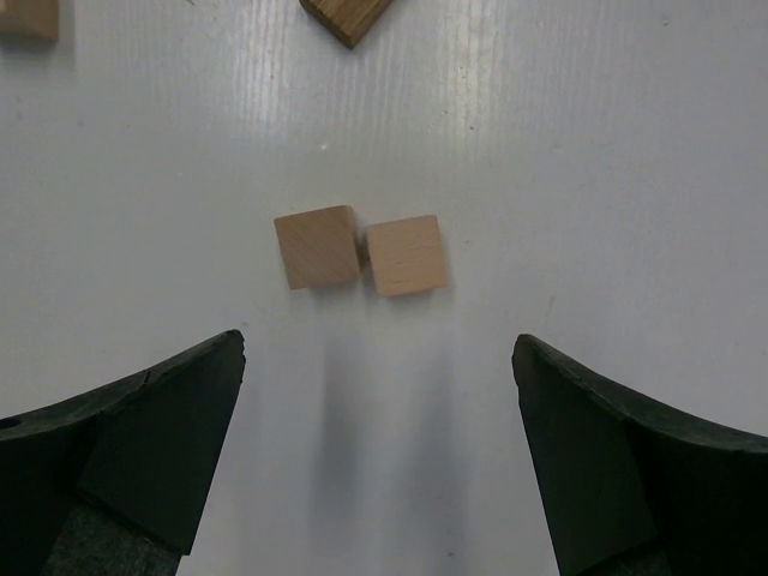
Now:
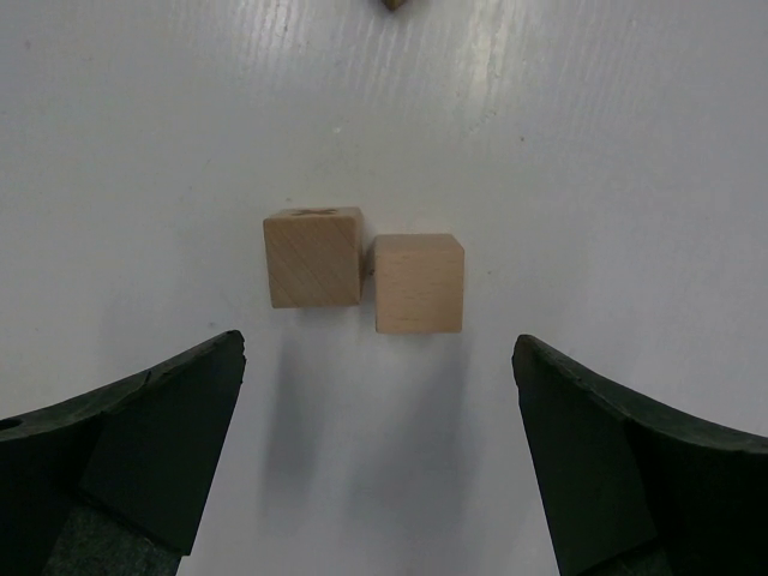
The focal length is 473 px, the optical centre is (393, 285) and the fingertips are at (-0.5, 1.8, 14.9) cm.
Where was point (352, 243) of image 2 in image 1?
[346, 225]
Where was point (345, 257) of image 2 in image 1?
[342, 238]
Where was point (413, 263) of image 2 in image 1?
[397, 234]
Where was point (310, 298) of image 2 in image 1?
[319, 276]
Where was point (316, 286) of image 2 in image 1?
[323, 265]
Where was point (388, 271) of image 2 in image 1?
[378, 244]
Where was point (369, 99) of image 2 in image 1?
[344, 118]
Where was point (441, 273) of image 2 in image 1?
[421, 238]
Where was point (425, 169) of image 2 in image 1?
[400, 167]
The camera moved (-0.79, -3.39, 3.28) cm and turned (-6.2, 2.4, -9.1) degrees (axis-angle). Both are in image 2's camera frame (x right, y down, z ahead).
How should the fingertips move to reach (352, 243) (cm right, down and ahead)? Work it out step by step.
Match in image 1: (346, 225)
Lens distortion: small
Corrected for the turn = (346, 225) rotated by (6.2, -2.4, 9.1) degrees = (339, 163)
Shift in y = 163 - 243 = -80 px
Pixels from centre = 163 - 285 = -122 px
Depth = (focal length * move down - pixels from centre * move ahead) / shift = (473 * (-3.39) - (-122) * 3.28) / (-80) = (-1603.47 - (-400.16)) / (-80) = -1203.31 / (-80) = 15.0 cm
Right of the camera = (x - centre x) * depth / focal length = (352 - 393) * 15.0 / 473 = -1.3 cm
Down from the camera = (y - centre y) * depth / focal length = (243 - 285) * 15.0 / 473 = -1.3 cm
Offset = (right, down, depth) - fingertips = (-1.3, -1.3, 15.0) - (-0.5, 1.8, 14.9) = (-0.8, -3.1, 0.1) cm
Between the fingers? no
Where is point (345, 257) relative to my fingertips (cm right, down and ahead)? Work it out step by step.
Match in image 1: (342, 238)
Lens distortion: small
Corrected for the turn = (342, 238) rotated by (6.2, -2.4, 9.1) degrees = (333, 176)
Shift in y = 176 - 257 = -81 px
Pixels from centre = 176 - 285 = -109 px
Depth = (focal length * move down - pixels from centre * move ahead) / shift = (473 * (-3.39) - (-109) * 3.28) / (-81) = (-1603.47 - (-357.52)) / (-81) = -1245.95 / (-81) = 15.4 cm
Right of the camera = (x - centre x) * depth / focal length = (345 - 393) * 15.4 / 473 = -1.6 cm
Down from the camera = (y - centre y) * depth / focal length = (257 - 285) * 15.4 / 473 = -0.9 cm
Offset = (right, down, depth) - fingertips = (-1.6, -0.9, 15.4) - (-0.5, 1.8, 14.9) = (-1.1, -2.7, 0.5) cm
Between the fingers? no
